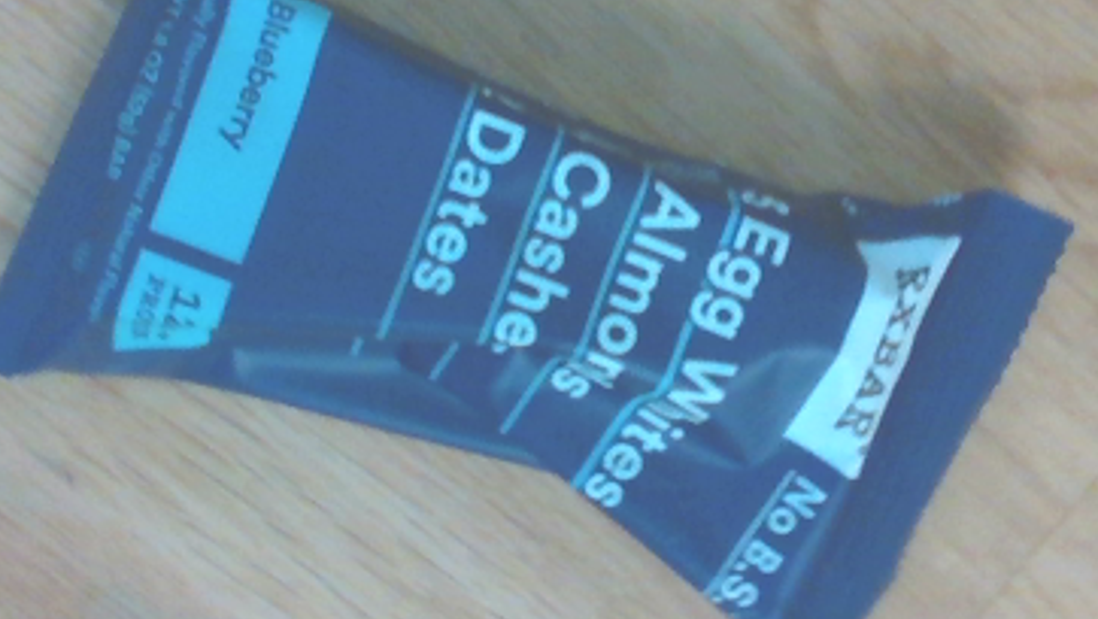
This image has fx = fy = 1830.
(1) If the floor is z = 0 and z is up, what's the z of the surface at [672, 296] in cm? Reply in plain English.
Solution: Relative to the floor, the height of the surface at [672, 296] is 2.5 centimetres.
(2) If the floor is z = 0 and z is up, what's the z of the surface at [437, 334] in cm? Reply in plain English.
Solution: The surface at [437, 334] is 2.3 centimetres above the floor.
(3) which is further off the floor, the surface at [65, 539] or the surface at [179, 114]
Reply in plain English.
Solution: Of the surface at [65, 539] and the surface at [179, 114], the surface at [179, 114] is higher.
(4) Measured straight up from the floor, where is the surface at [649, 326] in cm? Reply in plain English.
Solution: Measured up from the floor, the surface at [649, 326] is at 2.4 centimetres.
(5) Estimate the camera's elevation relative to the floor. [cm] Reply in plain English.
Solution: The camera is 23.3 centimetres above the floor.
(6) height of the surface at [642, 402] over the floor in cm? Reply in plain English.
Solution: Relative to the floor, the height of the surface at [642, 402] is 1.9 centimetres.
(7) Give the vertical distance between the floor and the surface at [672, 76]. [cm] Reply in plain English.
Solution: Measured up from the floor, the surface at [672, 76] is at 0.0 centimetres.
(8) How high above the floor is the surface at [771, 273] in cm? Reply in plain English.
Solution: Relative to the floor, the height of the surface at [771, 273] is 2.5 centimetres.
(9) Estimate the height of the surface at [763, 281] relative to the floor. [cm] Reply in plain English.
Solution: Relative to the floor, the height of the surface at [763, 281] is 2.5 centimetres.
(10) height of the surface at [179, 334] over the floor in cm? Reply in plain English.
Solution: Measured up from the floor, the surface at [179, 334] is at 1.9 centimetres.
